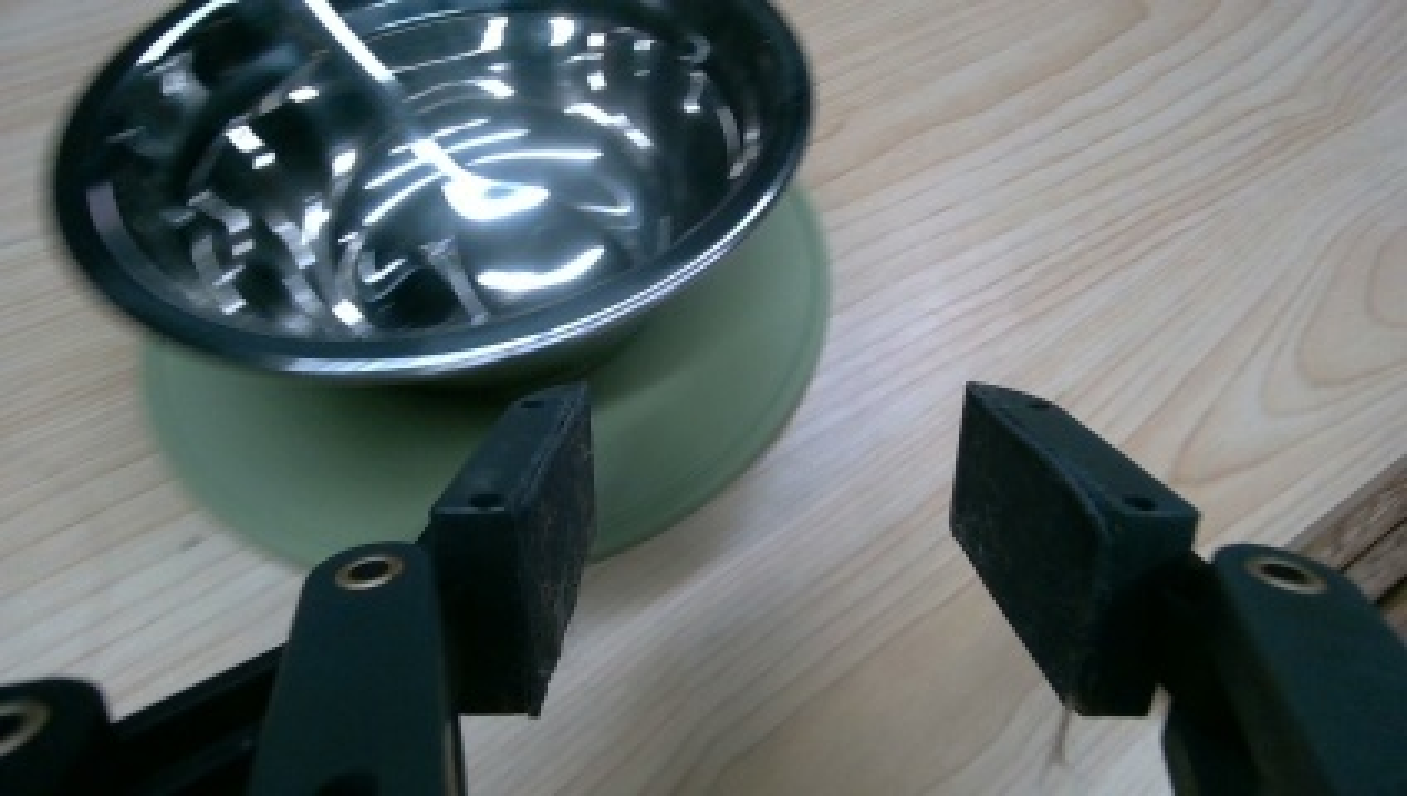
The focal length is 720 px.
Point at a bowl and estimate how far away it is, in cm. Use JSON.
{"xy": [267, 227], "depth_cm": 15.3}
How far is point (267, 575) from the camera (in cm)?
13.7
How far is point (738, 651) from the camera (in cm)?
13.0
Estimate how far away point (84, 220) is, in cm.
11.7
